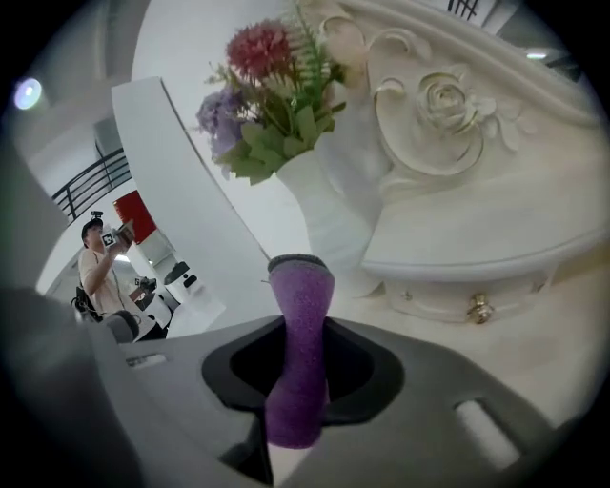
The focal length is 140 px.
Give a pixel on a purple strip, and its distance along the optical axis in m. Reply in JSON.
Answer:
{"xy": [298, 324], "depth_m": 0.087}

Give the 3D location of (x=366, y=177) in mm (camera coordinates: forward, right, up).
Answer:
(200, 92, 102)

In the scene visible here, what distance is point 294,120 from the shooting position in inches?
4.33

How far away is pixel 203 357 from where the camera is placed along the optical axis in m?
0.041

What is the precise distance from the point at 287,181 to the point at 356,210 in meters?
0.091

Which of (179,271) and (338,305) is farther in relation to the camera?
(179,271)

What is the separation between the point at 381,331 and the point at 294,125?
0.593 feet

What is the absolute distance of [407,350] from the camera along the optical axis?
4.9 centimetres

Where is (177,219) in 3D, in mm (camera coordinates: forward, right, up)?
(368, -413, 79)

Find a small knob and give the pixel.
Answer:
(478, 306)

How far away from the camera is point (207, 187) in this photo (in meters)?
0.450

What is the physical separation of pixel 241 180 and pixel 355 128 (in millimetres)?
348

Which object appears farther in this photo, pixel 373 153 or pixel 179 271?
pixel 179 271

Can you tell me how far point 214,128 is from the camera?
10.3cm

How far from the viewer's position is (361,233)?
0.161 metres

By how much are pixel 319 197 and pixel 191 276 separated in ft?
6.032

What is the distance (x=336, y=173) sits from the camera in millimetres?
225

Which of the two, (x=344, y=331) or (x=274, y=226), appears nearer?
(x=344, y=331)

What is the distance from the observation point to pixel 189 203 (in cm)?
39.9
